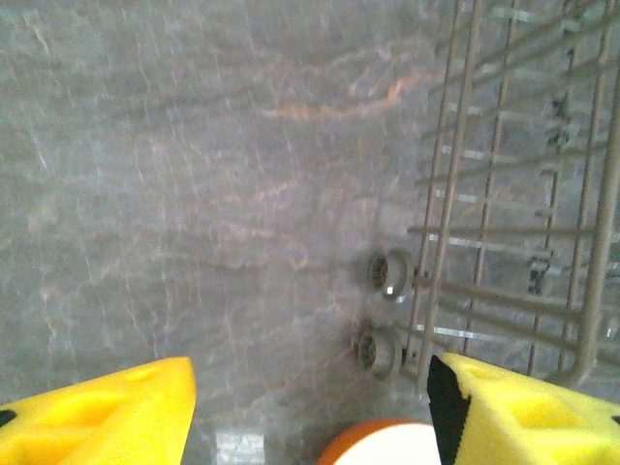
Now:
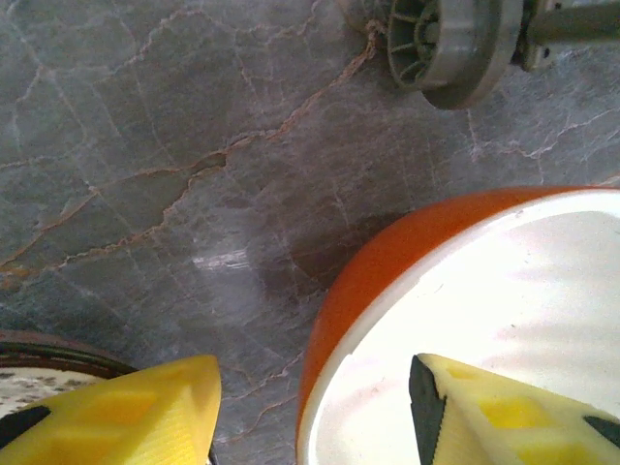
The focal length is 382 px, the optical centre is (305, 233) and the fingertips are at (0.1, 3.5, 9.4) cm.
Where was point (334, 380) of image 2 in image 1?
out of view
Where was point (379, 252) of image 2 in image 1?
[342, 438]
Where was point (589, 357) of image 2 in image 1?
out of view
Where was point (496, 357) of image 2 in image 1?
out of view
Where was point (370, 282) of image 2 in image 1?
[335, 454]
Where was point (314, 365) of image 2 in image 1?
out of view
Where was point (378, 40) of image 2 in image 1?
[355, 344]
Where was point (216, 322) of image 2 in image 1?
out of view
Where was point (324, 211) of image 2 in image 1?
[321, 415]
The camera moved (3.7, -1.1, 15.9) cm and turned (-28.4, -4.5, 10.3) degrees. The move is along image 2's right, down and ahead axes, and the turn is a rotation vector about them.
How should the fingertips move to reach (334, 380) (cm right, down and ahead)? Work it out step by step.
Match in image 1: out of view, so can't triangulate
Depth by eye ≈ 8.0 cm
Right of the camera = (x − centre x) × depth ÷ focal length = (334 − 305) × 8.0 ÷ 382 = 0.6 cm
Down from the camera = (y − centre y) × depth ÷ focal length = (380 − 233) × 8.0 ÷ 382 = 3.1 cm
Offset = (right, down, depth) − fingertips = (0.6, 3.1, 8.0) − (0.1, 3.5, 9.4) = (0.5, -0.4, -1.4) cm
Is that point where the fingertips would close? yes
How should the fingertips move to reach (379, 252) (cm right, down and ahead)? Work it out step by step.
Match in image 1: (342, 438)
Lens distortion: too large to triangulate
Depth by eye ≈ 9.2 cm
Right of the camera = (x − centre x) × depth ÷ focal length = (379 − 305) × 9.2 ÷ 382 = 1.8 cm
Down from the camera = (y − centre y) × depth ÷ focal length = (252 − 233) × 9.2 ÷ 382 = 0.5 cm
Offset = (right, down, depth) − fingertips = (1.8, 0.5, 9.2) − (0.1, 3.5, 9.4) = (1.7, -3.0, -0.2) cm
Is that point where the fingertips would close? no
